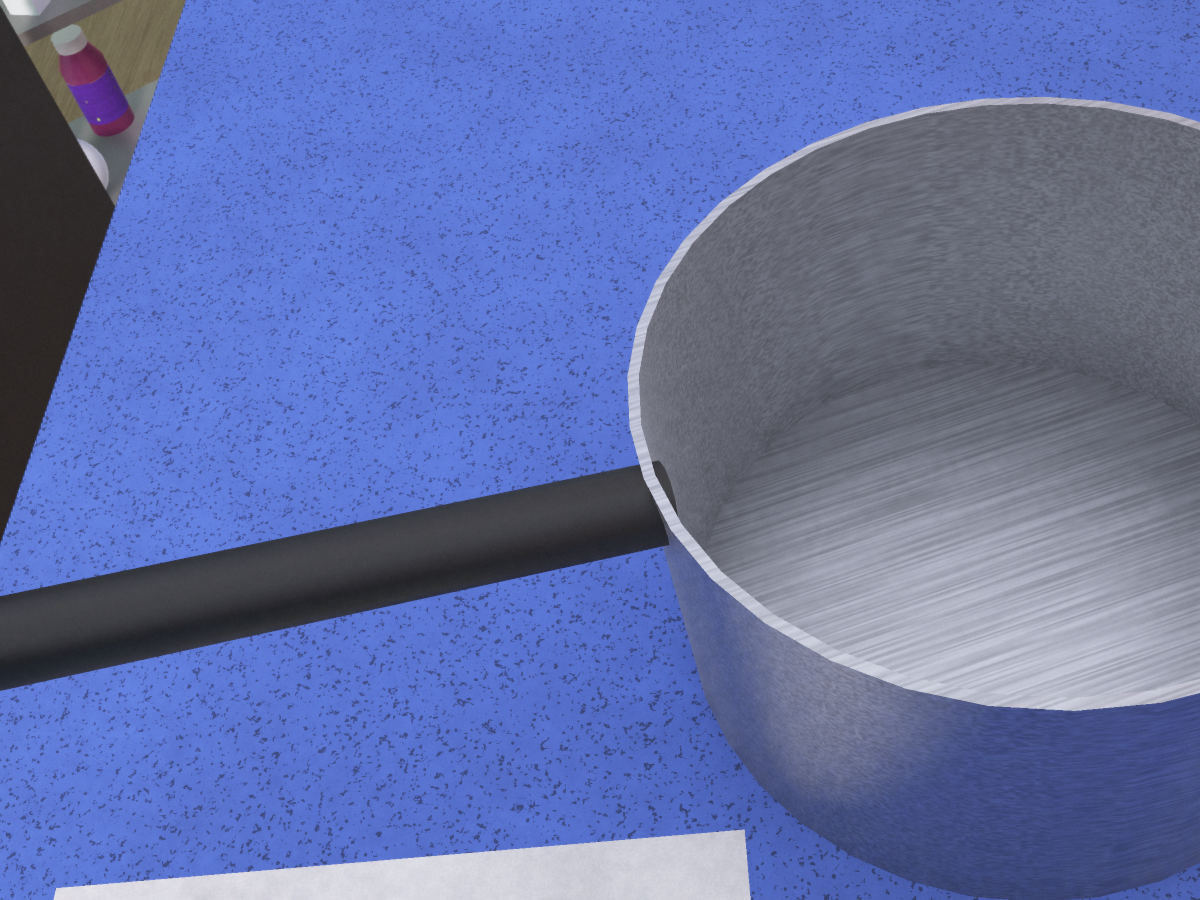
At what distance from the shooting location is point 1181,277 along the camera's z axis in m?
0.44

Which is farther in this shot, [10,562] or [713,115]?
[713,115]

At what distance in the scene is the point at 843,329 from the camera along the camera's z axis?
479 mm

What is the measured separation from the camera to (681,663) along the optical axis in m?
0.45

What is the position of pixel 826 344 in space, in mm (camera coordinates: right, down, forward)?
(76, -35, 481)

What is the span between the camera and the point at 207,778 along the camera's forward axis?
1.496ft

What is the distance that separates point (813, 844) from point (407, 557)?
15.4 centimetres

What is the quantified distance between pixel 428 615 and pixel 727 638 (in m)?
0.15

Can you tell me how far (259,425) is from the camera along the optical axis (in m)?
0.55

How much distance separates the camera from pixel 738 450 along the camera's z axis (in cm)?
47.9

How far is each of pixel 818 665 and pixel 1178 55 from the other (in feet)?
1.28

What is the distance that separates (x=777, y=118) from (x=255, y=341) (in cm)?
23.7

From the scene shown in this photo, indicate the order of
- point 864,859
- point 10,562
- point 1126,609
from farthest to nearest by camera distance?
1. point 10,562
2. point 1126,609
3. point 864,859

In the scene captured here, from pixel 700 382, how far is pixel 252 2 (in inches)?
16.43

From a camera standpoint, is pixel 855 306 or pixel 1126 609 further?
pixel 855 306

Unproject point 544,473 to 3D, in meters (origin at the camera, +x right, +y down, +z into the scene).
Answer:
(-0.020, 0.008, 0.510)

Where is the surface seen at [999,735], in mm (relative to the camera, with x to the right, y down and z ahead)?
(87, 62, 313)

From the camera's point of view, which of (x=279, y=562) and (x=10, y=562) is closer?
(x=279, y=562)

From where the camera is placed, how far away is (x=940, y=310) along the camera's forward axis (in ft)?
1.58

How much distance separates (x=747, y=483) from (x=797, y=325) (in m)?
0.06

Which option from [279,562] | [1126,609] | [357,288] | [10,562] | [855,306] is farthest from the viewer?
[357,288]

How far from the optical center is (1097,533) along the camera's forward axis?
453mm

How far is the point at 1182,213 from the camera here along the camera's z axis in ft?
1.38
